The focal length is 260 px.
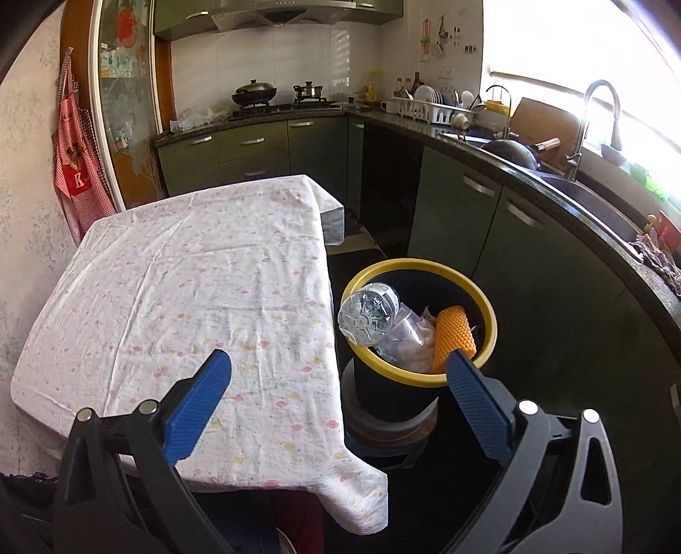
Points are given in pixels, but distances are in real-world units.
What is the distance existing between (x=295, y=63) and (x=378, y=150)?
1213 millimetres

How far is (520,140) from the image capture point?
31.70 inches

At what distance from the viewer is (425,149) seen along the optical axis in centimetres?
83.1

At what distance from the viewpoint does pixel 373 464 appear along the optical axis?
61.7cm

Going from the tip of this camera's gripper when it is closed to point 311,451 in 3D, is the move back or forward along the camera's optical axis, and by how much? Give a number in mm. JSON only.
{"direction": "forward", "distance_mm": 50}

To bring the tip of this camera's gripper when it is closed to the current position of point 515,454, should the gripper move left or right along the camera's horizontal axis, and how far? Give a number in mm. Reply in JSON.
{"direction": "right", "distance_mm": 46}

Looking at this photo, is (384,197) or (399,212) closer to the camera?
(399,212)

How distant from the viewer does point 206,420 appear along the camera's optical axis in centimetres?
7.9

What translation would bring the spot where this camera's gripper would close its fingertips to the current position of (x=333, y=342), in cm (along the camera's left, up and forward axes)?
(0.6, -2.9, 13.8)

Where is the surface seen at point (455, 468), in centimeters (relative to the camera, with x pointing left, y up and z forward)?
(-40.4, -64.8, 66.0)

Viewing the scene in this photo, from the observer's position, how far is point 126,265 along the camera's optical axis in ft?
1.195

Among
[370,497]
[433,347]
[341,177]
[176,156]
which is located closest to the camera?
[370,497]

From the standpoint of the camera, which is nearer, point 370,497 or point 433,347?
point 370,497

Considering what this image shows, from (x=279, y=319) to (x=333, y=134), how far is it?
1589 mm

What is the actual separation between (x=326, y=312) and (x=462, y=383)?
0.215 meters

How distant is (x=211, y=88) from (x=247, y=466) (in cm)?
227.1

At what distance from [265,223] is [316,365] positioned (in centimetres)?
29.7

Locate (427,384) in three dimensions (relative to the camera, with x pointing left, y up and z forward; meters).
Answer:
(-0.103, -0.120, 0.272)

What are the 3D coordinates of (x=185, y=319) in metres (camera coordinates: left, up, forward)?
(0.187, -0.049, 0.280)

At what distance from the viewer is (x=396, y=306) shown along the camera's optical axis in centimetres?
33.5

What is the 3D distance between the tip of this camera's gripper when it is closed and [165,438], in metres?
0.092

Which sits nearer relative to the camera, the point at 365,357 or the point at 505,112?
the point at 365,357

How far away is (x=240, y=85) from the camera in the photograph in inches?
59.56

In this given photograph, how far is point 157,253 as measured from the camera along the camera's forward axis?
38.7 cm

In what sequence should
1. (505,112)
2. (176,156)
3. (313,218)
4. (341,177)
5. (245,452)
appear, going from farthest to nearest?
(341,177) > (176,156) > (505,112) > (313,218) > (245,452)

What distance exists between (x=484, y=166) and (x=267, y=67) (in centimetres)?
185.9

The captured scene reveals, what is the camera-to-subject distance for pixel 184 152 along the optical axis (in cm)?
131.4
